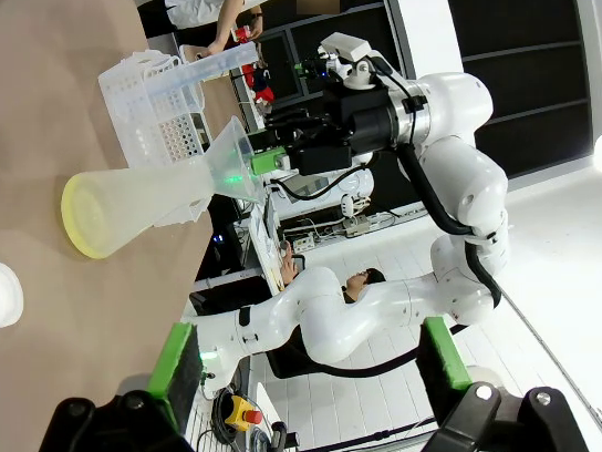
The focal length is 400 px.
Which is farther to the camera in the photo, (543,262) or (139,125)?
(543,262)

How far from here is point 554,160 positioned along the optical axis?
4.937 m

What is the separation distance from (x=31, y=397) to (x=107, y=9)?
26.02 inches

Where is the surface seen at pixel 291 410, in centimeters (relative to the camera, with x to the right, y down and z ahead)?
(-8.3, 150.2, 303.3)

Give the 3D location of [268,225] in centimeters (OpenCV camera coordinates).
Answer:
(-19.6, -0.3, 239.4)

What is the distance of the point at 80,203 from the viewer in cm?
41.3

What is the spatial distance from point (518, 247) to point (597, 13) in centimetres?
345.1

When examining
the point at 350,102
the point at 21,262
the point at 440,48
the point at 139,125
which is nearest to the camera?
the point at 21,262

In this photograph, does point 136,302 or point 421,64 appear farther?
point 421,64

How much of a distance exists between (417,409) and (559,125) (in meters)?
4.430

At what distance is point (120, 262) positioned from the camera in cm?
49.6

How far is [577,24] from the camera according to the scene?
4.073m

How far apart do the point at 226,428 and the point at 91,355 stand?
68.9cm

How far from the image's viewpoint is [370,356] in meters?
3.309

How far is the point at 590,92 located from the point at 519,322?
3.934m

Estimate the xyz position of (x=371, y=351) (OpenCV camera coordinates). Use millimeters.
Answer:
(610, 1102, 3354)

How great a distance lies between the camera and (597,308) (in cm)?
280.8

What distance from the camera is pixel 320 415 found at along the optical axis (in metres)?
2.908

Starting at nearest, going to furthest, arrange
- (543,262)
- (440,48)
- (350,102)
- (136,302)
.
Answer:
1. (350,102)
2. (136,302)
3. (543,262)
4. (440,48)

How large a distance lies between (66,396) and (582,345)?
3.454 metres

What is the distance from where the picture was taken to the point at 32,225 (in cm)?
33.5

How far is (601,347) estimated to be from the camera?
245.6cm

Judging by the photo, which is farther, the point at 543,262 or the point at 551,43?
the point at 551,43
